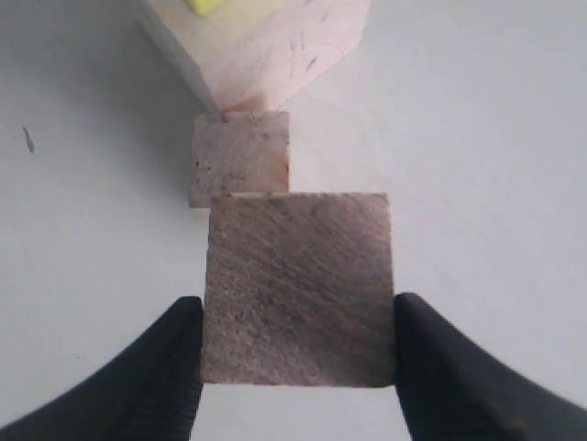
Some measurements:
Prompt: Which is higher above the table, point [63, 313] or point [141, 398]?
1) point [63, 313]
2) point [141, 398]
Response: 2

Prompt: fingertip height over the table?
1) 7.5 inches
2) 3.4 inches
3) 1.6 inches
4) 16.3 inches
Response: 2

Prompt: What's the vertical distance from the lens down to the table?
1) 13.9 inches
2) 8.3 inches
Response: 2

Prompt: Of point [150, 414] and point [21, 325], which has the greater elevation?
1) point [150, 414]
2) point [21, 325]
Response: 1

